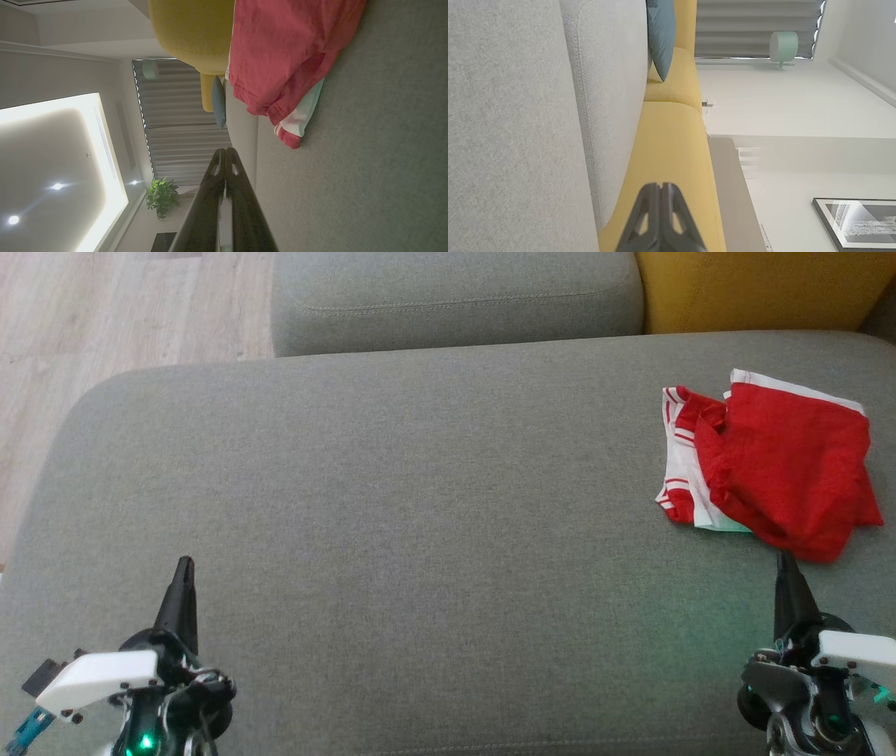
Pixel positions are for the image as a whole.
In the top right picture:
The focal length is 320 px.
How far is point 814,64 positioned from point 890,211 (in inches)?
88.49

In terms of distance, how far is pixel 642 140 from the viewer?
1.33 meters

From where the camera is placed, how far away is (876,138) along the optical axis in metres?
2.12

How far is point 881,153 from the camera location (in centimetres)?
217.0

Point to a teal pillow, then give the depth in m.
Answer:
(662, 16), 1.716 m

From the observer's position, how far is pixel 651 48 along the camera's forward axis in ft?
5.78

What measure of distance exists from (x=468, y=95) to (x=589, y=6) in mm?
498

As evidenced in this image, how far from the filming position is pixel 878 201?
6.286 feet

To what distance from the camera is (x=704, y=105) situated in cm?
256.0

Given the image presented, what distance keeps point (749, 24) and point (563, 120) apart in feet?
12.17

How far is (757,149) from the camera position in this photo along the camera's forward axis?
213.0 centimetres

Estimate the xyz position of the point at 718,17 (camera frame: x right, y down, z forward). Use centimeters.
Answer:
(51.2, -118.9, 372.6)

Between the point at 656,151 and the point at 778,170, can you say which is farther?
the point at 778,170

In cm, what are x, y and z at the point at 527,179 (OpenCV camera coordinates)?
(-11.9, 4.4, 25.7)

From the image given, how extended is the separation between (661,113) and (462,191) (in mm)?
1432

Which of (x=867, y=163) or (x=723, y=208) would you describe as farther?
(x=867, y=163)

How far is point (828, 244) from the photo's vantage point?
1640 mm

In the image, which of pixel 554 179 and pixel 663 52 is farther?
pixel 663 52
